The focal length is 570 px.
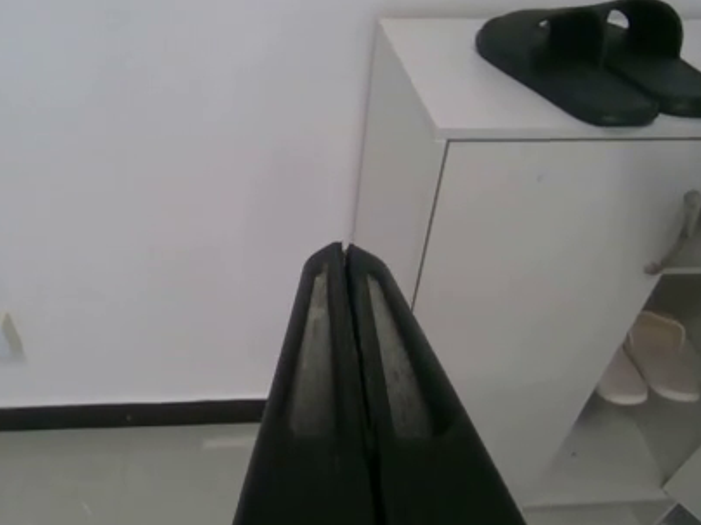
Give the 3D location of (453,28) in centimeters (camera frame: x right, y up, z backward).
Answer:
(12.0, 27.9, -69.9)

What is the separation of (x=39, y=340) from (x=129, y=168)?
1.392 ft

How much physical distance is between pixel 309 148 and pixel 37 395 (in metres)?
0.78

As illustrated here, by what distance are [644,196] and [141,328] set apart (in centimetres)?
82.2

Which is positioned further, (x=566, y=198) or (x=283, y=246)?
(x=283, y=246)

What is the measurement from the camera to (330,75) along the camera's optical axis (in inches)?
30.24

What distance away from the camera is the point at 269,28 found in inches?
28.33

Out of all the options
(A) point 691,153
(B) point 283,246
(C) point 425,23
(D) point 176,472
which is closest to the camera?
(A) point 691,153

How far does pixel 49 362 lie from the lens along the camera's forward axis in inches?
40.87

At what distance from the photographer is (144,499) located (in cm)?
107.1

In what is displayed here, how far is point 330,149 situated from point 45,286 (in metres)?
0.54

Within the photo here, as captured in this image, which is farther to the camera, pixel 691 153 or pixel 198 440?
pixel 198 440

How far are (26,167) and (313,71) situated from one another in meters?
0.43

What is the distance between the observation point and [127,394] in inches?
44.33

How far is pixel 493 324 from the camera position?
65.5 centimetres

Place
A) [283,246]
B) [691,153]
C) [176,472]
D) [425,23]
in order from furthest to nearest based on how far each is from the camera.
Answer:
[176,472] > [283,246] > [425,23] > [691,153]

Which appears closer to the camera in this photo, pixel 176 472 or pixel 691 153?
pixel 691 153

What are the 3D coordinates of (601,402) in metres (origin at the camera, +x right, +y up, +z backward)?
(0.491, -0.279, -1.150)

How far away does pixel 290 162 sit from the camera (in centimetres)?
84.1

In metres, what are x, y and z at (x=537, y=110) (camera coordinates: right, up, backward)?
(0.166, 0.137, -0.532)

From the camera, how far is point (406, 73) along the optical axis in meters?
0.58

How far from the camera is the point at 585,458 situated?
1084mm

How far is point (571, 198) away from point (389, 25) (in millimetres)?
318
